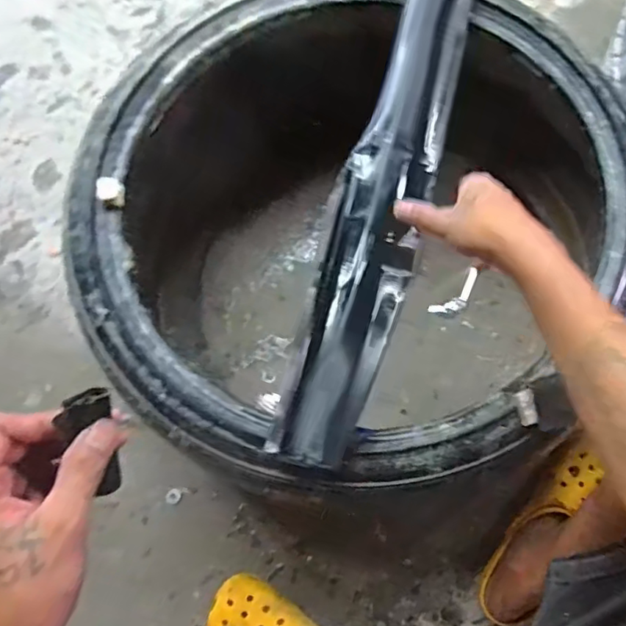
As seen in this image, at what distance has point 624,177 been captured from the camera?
589 mm

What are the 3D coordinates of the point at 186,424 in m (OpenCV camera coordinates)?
(-0.108, 0.109, 0.575)

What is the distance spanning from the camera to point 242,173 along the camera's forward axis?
0.932m

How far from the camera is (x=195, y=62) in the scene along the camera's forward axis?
0.742 m

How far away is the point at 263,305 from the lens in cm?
89.9

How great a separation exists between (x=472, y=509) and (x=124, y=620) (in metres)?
0.457

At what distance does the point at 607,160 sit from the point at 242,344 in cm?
53.4

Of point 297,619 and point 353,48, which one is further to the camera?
point 353,48

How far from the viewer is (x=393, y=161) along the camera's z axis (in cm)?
61.5

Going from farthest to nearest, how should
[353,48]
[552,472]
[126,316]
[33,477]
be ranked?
[353,48] > [552,472] > [126,316] > [33,477]

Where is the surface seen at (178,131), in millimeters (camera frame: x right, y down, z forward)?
(-171, -246, 917)

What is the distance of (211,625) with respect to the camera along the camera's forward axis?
69.8 cm

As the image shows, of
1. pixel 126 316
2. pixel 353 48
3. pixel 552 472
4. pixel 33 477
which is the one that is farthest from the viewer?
pixel 353 48

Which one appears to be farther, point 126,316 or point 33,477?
point 126,316

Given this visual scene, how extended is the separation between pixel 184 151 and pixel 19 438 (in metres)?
0.625

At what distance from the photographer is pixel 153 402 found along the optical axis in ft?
1.924

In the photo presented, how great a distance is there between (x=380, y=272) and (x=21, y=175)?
2.257 feet

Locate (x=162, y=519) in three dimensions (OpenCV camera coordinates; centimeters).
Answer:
(-18.3, 27.5, 79.6)

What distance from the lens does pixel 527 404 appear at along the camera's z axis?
19.59 inches

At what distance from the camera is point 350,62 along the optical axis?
2.953 feet

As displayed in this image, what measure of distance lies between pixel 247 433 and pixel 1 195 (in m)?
0.654

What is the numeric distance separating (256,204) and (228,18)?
25.8cm
